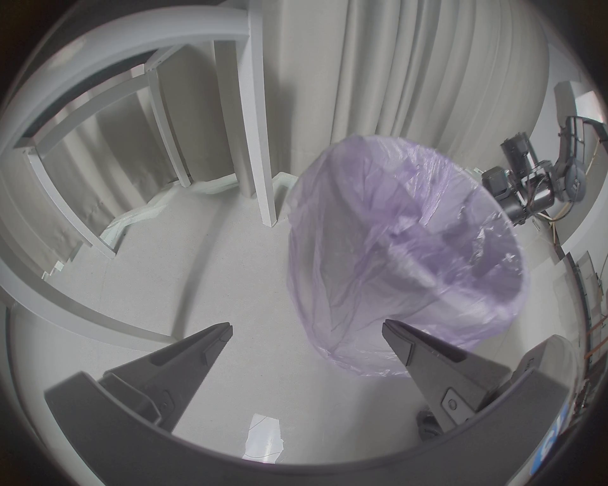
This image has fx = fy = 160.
* **shallower of the spot at (x=378, y=375) and the spot at (x=260, y=230):** spot at (x=378, y=375)
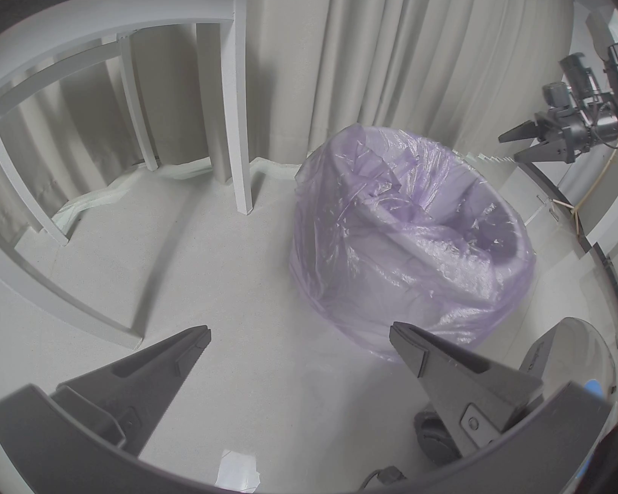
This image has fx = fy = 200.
* **shallower of the spot at (x=253, y=58) and the spot at (x=247, y=383):** spot at (x=247, y=383)
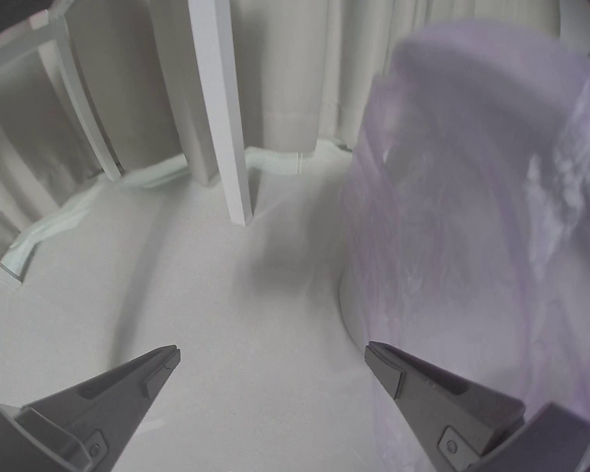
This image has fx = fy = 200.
* **shallower of the spot at (x=254, y=107) and the spot at (x=123, y=377):** spot at (x=123, y=377)
